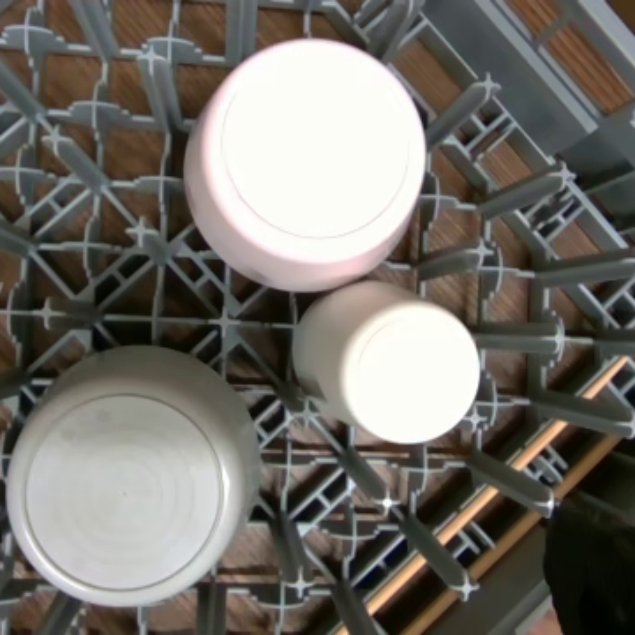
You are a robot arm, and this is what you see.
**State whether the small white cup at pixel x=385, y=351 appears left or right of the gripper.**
For the small white cup at pixel x=385, y=351, it's right.

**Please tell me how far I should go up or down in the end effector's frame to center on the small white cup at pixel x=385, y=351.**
In the tool frame, the vertical correction needed to align with the small white cup at pixel x=385, y=351 is 1.5 in down.

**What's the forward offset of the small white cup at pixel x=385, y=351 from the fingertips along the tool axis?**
About 4.9 in, forward only.

